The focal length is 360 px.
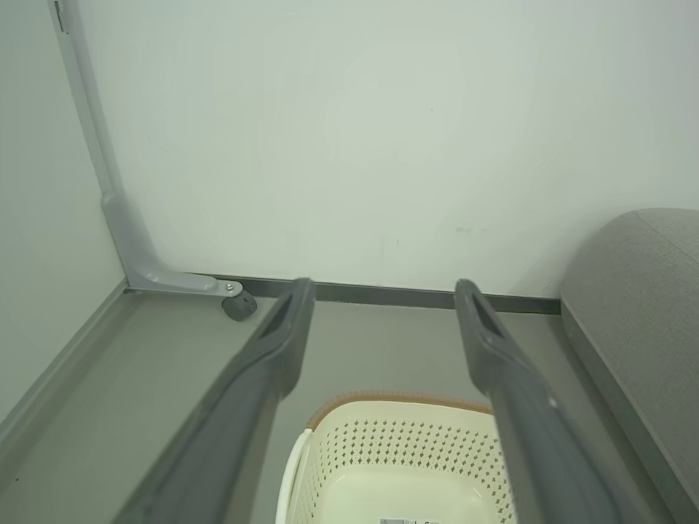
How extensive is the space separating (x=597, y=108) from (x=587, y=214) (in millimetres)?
210

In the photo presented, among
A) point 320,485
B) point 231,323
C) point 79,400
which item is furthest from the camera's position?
point 231,323

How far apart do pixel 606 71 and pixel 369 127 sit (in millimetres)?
394

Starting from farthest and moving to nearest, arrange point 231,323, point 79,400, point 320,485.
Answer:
point 231,323 > point 79,400 > point 320,485

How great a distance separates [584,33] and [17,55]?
2.567 ft

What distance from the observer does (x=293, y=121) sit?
2.002 feet

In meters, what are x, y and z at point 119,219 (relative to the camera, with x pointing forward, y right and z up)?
(0.680, -0.423, 0.078)

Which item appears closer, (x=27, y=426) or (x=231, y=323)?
(x=27, y=426)

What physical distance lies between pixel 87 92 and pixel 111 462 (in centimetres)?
57.1

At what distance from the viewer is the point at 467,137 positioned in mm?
606

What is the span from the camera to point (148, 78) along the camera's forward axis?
1.911 ft

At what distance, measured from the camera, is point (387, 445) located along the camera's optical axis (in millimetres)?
507

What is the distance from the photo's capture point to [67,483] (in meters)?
0.49

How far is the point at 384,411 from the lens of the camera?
47.4 centimetres

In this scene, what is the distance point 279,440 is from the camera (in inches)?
21.39

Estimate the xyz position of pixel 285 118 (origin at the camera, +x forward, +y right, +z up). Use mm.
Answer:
(607, -105, 240)

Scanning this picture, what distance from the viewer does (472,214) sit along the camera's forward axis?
0.69 m

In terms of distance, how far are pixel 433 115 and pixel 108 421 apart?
72.6 cm

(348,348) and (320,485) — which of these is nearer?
(320,485)

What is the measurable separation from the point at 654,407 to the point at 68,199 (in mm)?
940

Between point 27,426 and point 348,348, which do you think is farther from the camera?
point 348,348

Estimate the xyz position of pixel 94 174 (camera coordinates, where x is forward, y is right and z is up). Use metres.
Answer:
(0.627, -0.431, 0.149)

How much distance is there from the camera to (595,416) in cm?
59.9
